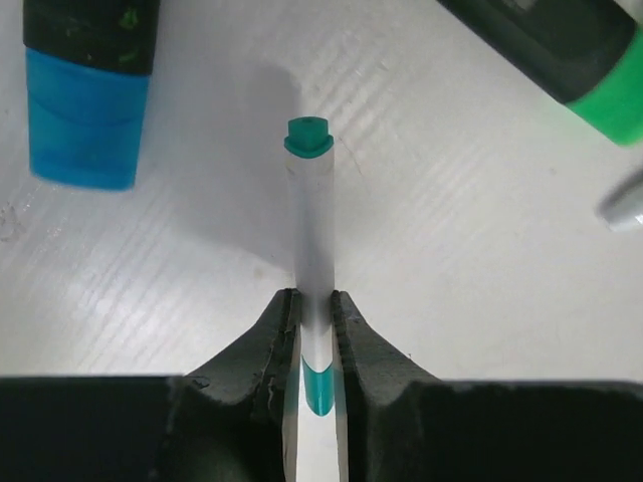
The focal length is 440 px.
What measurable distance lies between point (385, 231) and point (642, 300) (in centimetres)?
16.3

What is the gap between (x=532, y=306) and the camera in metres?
0.21

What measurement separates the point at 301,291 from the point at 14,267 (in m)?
0.09

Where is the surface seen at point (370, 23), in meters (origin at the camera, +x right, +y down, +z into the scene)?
(0.013, -0.060, 0.120)

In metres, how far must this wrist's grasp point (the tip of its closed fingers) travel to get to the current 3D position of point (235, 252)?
0.03

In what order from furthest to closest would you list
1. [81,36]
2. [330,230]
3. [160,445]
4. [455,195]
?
[455,195] → [330,230] → [81,36] → [160,445]

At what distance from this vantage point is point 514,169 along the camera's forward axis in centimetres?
15.8

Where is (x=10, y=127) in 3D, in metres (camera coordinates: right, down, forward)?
(-0.081, -0.030, 0.113)

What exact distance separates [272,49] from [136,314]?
102mm

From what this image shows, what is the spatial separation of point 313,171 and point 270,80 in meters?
0.03

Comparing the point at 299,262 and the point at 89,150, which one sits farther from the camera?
the point at 299,262

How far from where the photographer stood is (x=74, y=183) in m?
0.11

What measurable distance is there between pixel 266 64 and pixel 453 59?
0.06 metres

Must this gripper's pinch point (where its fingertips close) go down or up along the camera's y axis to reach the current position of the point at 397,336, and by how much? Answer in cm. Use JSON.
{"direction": "down", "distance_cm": 2.3}

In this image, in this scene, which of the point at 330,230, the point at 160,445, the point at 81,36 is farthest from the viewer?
the point at 330,230

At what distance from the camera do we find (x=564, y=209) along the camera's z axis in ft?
0.58

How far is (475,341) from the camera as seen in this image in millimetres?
211

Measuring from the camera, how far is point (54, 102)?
3.92 inches

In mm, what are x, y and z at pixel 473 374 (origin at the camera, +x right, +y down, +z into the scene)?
(80, 70, 227)

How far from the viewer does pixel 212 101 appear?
0.12m

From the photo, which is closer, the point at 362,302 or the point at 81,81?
the point at 81,81

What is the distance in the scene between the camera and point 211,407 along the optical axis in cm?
4.1

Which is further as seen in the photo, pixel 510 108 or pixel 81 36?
pixel 510 108

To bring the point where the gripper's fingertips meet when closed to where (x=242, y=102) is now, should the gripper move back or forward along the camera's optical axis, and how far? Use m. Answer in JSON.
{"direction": "back", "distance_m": 0.025}

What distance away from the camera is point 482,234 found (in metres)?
0.17

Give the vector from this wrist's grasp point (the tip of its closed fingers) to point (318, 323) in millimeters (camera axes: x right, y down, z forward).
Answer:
(0, 8, -4)
